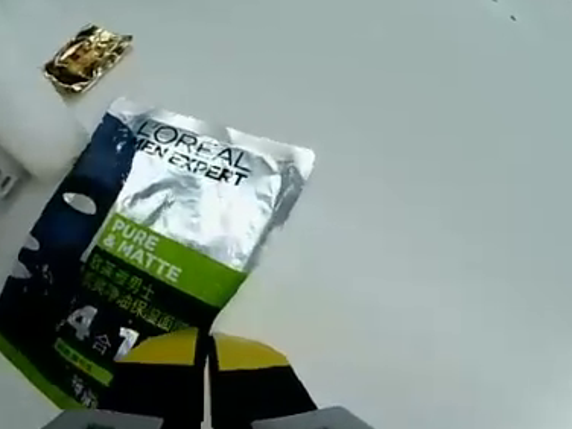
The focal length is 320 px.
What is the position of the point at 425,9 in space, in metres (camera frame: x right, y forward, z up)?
(0.137, 0.227, 0.174)

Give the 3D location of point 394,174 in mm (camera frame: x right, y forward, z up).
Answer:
(57, 159, 20)

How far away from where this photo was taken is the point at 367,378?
0.407ft

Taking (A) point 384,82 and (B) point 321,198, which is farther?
(A) point 384,82

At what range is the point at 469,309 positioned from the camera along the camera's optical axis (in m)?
0.139

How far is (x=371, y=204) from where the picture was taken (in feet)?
0.498

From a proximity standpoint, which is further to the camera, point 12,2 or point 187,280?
point 12,2

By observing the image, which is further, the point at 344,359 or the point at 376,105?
the point at 376,105

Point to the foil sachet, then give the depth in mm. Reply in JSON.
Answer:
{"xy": [163, 244], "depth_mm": 133}

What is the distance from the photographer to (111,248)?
12.9cm

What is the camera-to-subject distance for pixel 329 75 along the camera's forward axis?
18.0cm

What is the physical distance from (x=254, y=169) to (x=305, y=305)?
0.067 m

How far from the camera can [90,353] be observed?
0.365 ft

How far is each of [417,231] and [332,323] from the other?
6.0 centimetres

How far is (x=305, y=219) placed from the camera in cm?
14.6

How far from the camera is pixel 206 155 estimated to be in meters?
0.151

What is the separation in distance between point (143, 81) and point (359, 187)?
13.8cm
